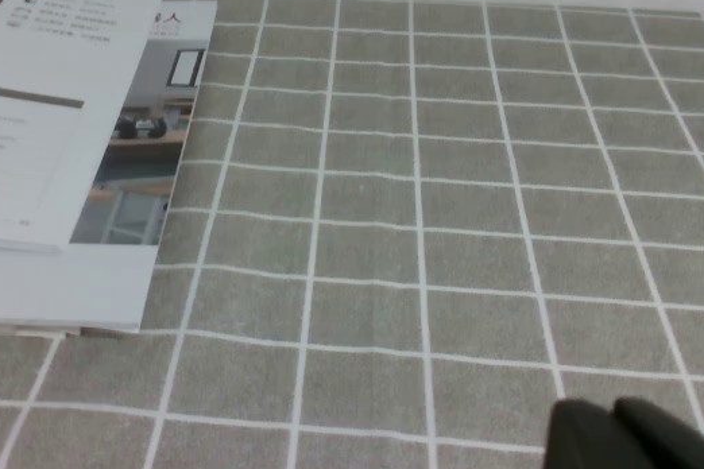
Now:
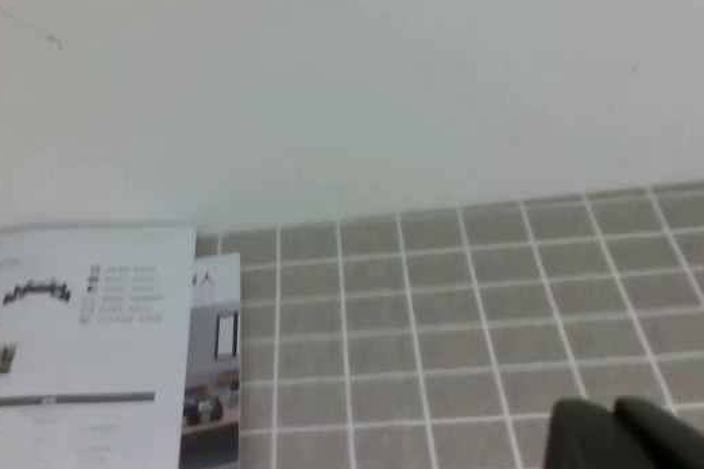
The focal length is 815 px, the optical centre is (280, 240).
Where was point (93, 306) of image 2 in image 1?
[28, 15]
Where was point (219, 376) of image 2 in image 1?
[168, 101]
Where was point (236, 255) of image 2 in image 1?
[213, 2]
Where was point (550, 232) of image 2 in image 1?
[587, 35]
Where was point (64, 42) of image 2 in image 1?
out of view
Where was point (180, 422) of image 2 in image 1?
[109, 133]
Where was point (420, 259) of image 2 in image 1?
[430, 40]
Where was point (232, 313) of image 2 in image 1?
[197, 50]
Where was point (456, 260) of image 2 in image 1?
[473, 46]
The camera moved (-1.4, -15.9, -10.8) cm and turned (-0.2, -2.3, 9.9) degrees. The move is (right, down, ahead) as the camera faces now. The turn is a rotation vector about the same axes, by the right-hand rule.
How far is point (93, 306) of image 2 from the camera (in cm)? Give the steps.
Match in image 1: (28, 15)
Lens distortion: small
With the camera's turn undone = (28, 15) rotated by (0.2, 2.3, -9.9) degrees = (28, 58)
Disparity in y = 58 - 306 = -248 px
Pixels from centre = 58 - 240 = -182 px
Depth = (focal length * move down - pixels from centre * move ahead) / disparity = (815 * (-15.9) - (-182) * (-10.8)) / (-248) = (-12958.5 - 1965.6) / (-248) = -14924.1 / (-248) = 60.2 cm
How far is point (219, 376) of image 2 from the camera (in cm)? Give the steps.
Match in image 1: (168, 101)
Lens distortion: small
With the camera's turn undone = (168, 101) rotated by (0.2, 2.3, -9.9) degrees = (179, 117)
Disparity in y = 117 - 376 = -259 px
Pixels from centre = 117 - 240 = -123 px
Depth = (focal length * move down - pixels from centre * move ahead) / disparity = (815 * (-15.9) - (-123) * (-10.8)) / (-259) = (-12958.5 - 1328.4) / (-259) = -14286.9 / (-259) = 55.2 cm
